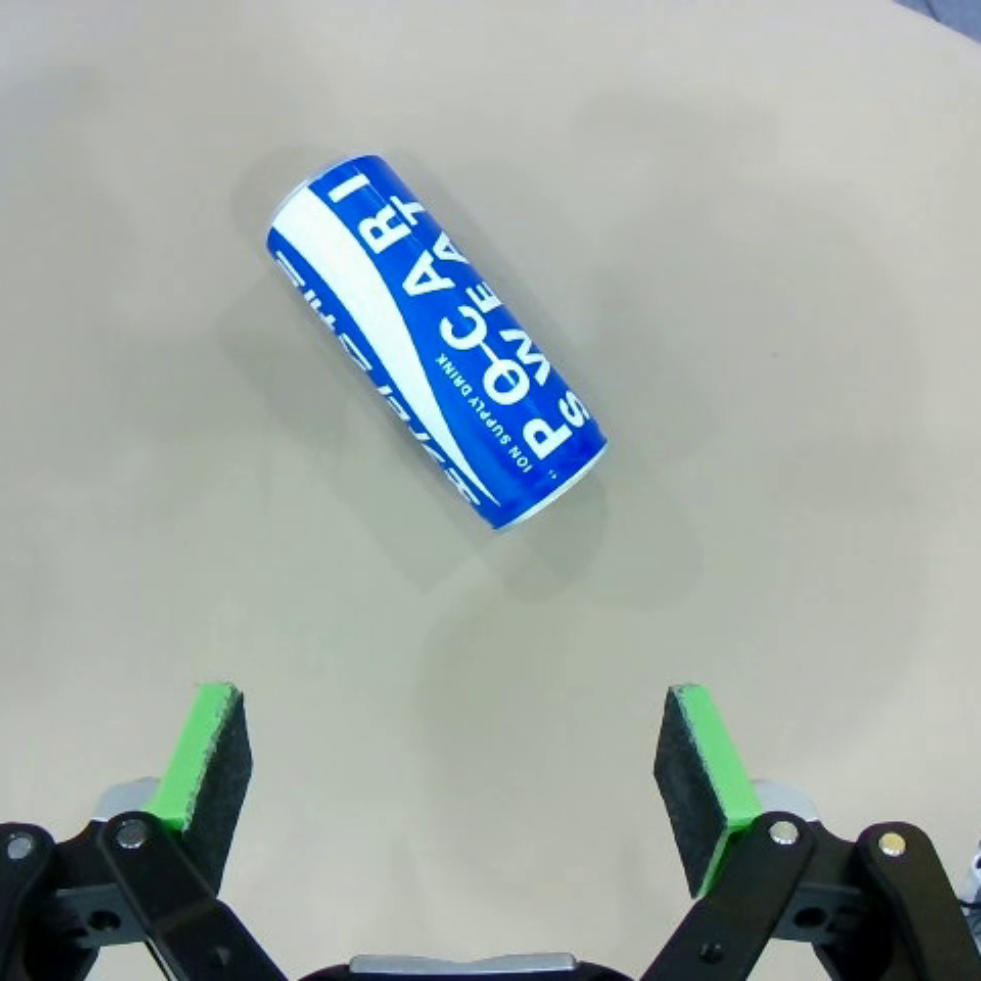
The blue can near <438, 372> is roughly 51 mm across.
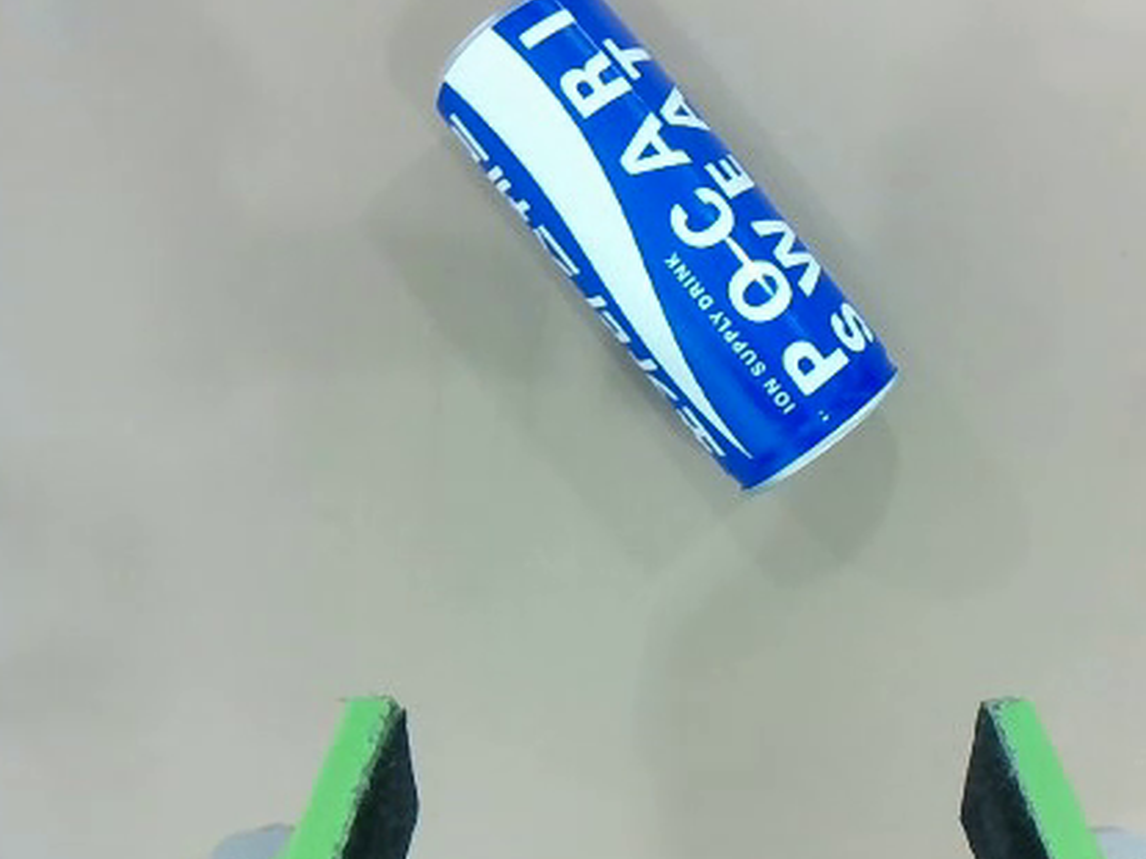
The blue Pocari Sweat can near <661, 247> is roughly 51 mm across.
